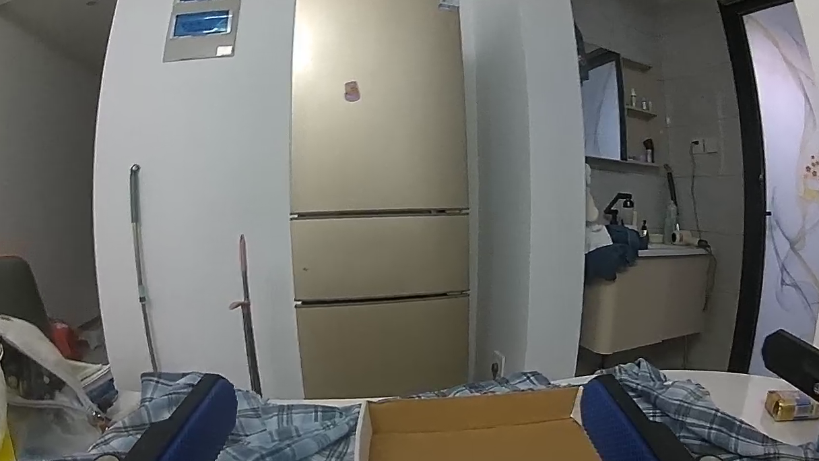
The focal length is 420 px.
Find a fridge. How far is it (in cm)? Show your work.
Pixel: (378, 101)
Opposite edges: (291, 181), (466, 176)
Size in the image = sqrt((466 - 291)**2 + (181 - 176)**2) = 175 px
True size ~ 51.4 cm
Distance = focal length * true size / size in the image = 420 * 51.4 / 175 = 123.4 cm
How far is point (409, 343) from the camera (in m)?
1.231
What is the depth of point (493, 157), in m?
1.635
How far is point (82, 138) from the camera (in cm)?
269.2
